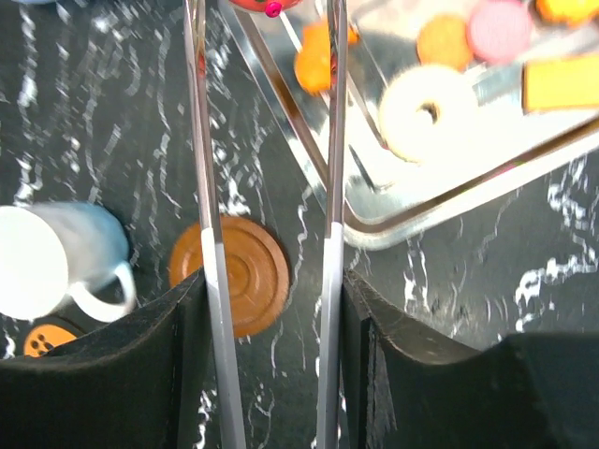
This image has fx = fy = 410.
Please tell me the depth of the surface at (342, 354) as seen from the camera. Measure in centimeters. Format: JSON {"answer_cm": 12.4}
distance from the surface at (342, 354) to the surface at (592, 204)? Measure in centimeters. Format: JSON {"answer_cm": 27.8}
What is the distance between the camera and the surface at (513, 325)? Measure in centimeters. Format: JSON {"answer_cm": 32.4}
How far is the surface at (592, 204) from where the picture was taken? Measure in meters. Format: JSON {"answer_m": 0.302}
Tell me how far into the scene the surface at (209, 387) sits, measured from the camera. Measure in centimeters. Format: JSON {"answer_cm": 38.4}
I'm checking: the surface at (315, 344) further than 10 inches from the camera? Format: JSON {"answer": true}
